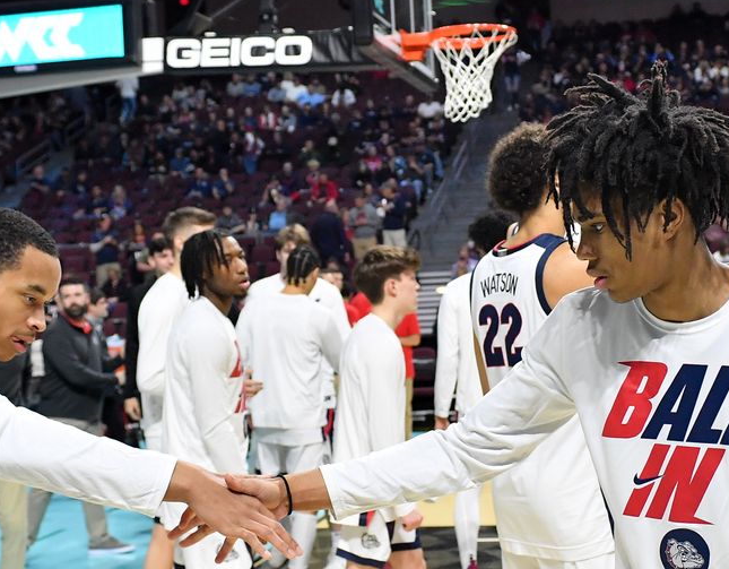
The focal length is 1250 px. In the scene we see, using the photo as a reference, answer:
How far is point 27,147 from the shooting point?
25.8m

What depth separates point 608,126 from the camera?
7.24ft

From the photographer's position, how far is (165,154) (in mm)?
23388

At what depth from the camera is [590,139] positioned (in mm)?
2213

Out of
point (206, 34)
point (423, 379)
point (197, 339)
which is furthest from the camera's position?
point (423, 379)

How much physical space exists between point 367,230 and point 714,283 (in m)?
15.9

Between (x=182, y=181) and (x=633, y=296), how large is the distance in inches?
800

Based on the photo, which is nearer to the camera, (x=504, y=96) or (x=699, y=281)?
(x=699, y=281)

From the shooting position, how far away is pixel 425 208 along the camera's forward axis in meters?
19.4

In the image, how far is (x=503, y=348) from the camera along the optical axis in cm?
376

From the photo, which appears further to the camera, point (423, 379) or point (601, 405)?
point (423, 379)

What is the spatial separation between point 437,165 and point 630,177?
60.5 feet

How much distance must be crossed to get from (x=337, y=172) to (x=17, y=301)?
61.3ft

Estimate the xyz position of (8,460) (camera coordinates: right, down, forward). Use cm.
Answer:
(-64, 31, 221)

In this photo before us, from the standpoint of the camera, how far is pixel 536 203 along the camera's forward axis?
12.2 ft

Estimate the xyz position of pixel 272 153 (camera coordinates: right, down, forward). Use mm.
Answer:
(-1632, -2328, 22408)

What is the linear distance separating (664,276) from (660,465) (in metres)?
0.32

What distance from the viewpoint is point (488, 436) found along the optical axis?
7.91ft

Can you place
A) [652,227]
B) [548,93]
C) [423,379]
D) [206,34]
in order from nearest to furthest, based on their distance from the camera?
1. [652,227]
2. [206,34]
3. [423,379]
4. [548,93]

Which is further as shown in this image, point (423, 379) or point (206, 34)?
point (423, 379)

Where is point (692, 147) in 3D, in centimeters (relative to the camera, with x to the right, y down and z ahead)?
(56, -23, 216)

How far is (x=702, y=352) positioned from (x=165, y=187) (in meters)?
20.2

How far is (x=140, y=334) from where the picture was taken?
21.3 ft
